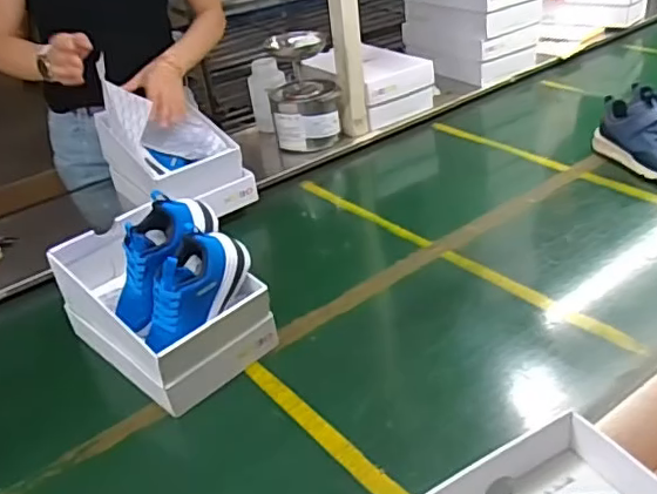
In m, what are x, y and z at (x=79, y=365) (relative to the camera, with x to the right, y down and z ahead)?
(-0.410, 0.195, 1.089)

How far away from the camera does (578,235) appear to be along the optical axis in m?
1.06

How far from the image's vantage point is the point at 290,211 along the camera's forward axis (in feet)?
4.58

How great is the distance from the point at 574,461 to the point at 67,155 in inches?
44.91

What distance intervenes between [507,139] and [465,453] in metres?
1.09

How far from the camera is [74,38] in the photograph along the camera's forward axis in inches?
41.19

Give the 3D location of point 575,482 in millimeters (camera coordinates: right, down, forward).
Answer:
(226, 216, 603)

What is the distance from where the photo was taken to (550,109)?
2.21 m

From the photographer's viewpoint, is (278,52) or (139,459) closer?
(139,459)

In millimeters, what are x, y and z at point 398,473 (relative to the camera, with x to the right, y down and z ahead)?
(72, 233, 679)

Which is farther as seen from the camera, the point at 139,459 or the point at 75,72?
the point at 75,72

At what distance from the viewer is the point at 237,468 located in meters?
0.72

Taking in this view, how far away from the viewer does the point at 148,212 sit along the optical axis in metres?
0.84

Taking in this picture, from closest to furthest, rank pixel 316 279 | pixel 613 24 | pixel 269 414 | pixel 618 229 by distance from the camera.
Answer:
pixel 269 414
pixel 618 229
pixel 316 279
pixel 613 24

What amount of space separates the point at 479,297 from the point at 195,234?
404 mm

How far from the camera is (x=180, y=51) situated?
125.2 cm

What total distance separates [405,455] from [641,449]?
9.09 inches

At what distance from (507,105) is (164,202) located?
1055 millimetres

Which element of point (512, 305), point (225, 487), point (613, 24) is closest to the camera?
point (225, 487)

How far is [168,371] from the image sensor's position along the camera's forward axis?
76.0cm

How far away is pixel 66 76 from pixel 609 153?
0.97 m

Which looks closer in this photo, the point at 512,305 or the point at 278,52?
the point at 512,305

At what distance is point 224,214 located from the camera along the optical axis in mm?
1158
